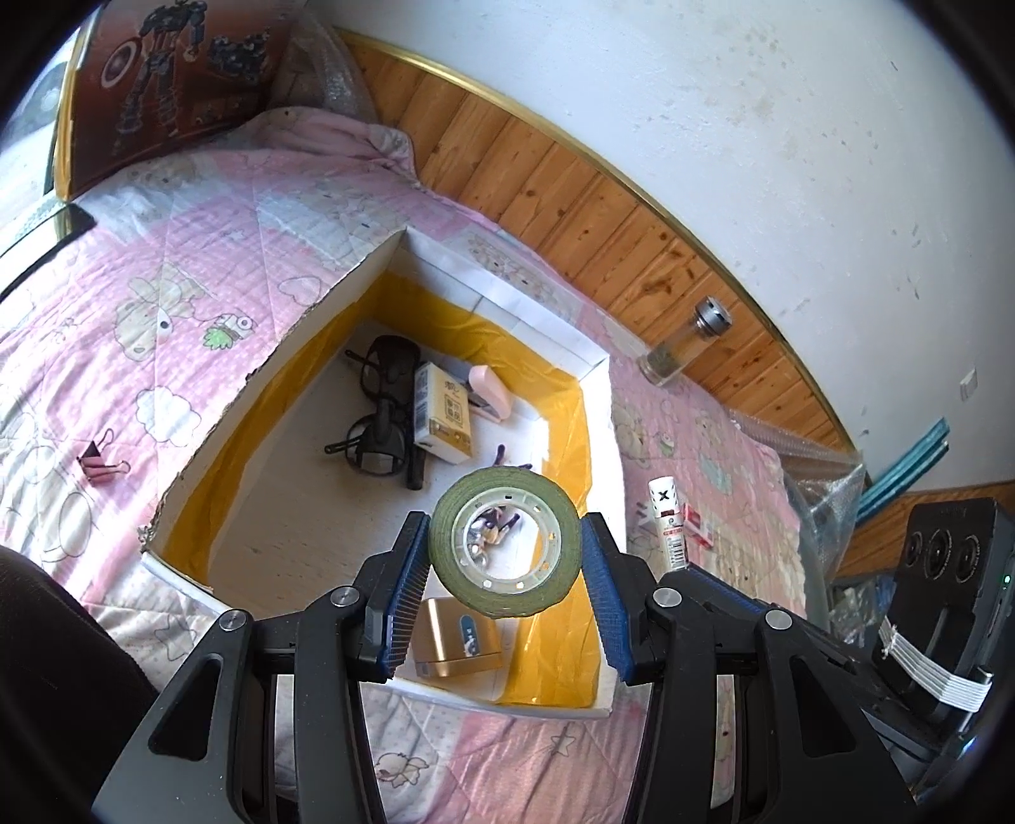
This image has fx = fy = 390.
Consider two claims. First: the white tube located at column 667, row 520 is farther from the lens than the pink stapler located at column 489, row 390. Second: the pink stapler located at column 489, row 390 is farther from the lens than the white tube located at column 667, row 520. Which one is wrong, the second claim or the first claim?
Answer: the first claim
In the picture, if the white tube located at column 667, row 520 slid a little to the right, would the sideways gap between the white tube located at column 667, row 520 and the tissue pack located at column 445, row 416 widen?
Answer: yes
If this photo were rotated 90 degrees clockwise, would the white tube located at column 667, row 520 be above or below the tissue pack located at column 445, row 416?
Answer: below
